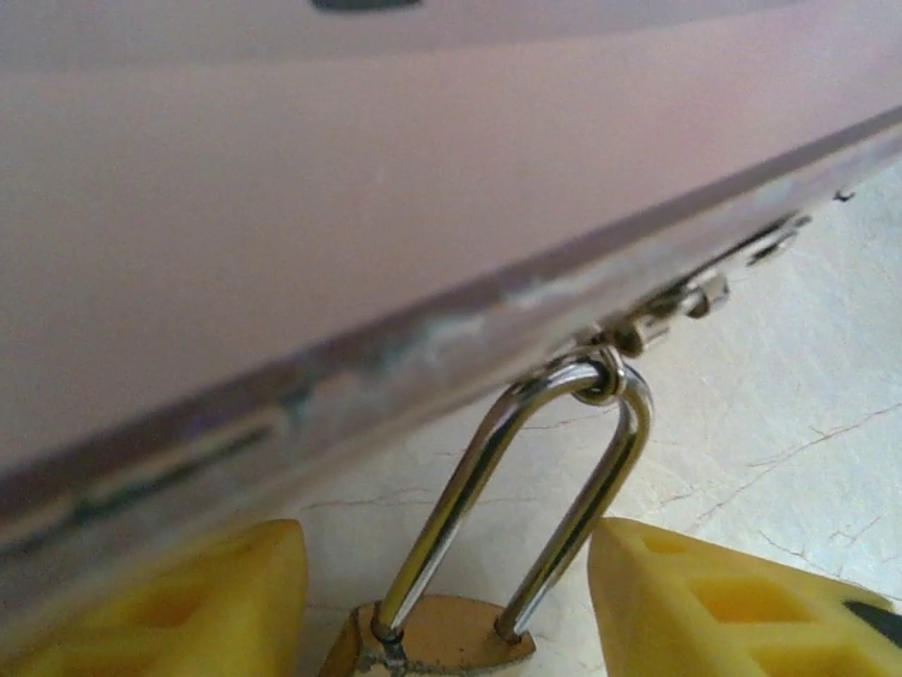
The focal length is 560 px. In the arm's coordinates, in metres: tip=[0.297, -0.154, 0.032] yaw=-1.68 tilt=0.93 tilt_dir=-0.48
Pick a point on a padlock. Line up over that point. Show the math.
Padlock: pixel (439, 638)
Spot straight below the gripper: (414, 552)
Offset right in the image ≈ 0.002 m
Offset up in the image ≈ -0.014 m
Image right, in the arm's axes = (cos(yaw), sin(yaw)) = (cos(-1.68), sin(-1.68)) = (-0.109, -0.994)
Image up, in the arm's axes = (-sin(yaw), cos(yaw)) = (0.994, -0.109)
Move = offset right × image right + offset up × image up = 0.002 × (-0.109, -0.994) + (-0.014) × (0.994, -0.109) = (-0.014, 0.000) m
New position = tip + move = (0.297, -0.154) + (-0.014, 0.000) = (0.283, -0.154) m
Length of the move = √((-0.014)² + 0.000²) = 0.014 m
Lined up to begin with (within 0.02 m)? 0.014 < 0.02, so yes
